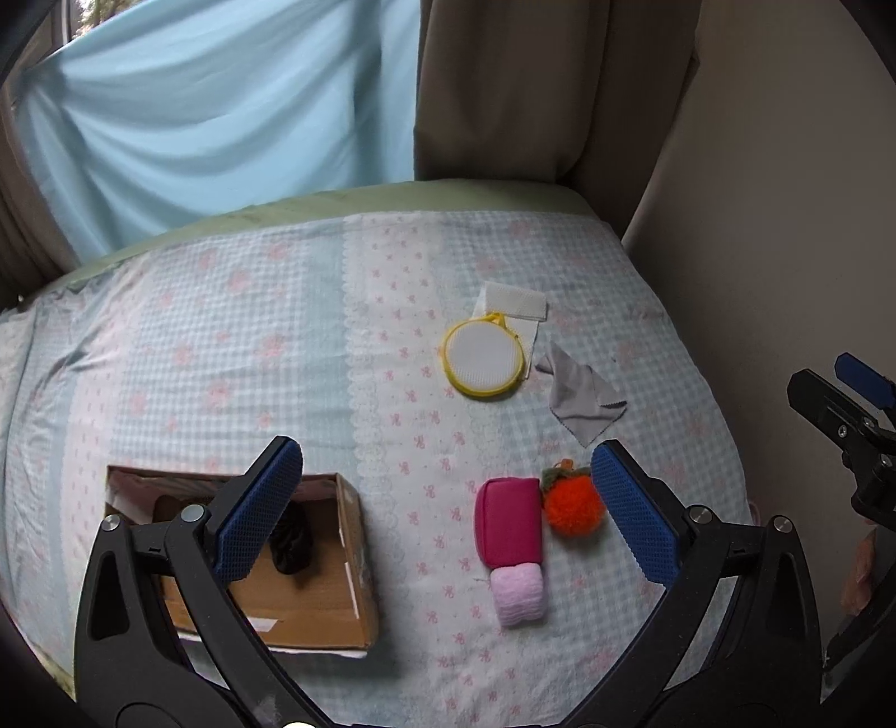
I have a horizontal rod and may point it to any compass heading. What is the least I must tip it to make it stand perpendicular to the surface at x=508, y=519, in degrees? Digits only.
82
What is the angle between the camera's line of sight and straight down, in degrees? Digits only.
28
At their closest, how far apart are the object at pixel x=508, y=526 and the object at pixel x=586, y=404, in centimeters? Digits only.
9.7
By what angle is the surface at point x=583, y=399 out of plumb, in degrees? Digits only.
89
